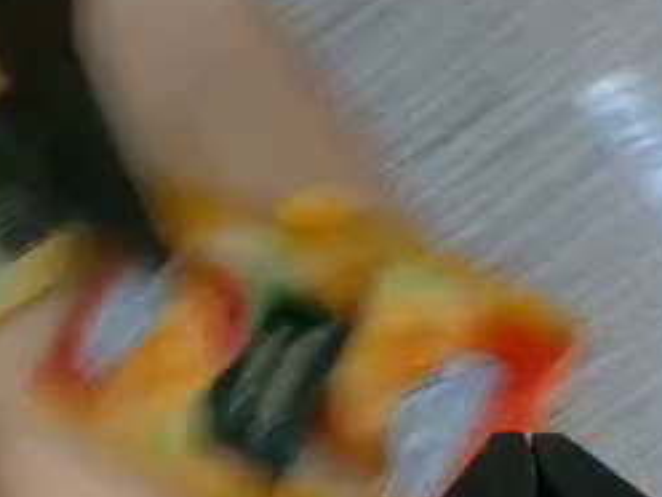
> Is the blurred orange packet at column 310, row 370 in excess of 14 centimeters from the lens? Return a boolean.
True
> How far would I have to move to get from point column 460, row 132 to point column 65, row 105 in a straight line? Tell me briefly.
Around 8.3 centimeters, point to point.
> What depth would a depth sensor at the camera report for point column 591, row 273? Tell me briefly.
I'd say 17.6 centimeters.
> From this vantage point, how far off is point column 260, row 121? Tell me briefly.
21.6 centimeters, roughly.
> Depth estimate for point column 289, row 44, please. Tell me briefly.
It's roughly 21.6 centimeters from the lens.
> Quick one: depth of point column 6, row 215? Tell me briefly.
It's about 24.1 centimeters away.
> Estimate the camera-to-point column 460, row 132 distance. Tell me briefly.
Approximately 19.4 centimeters.
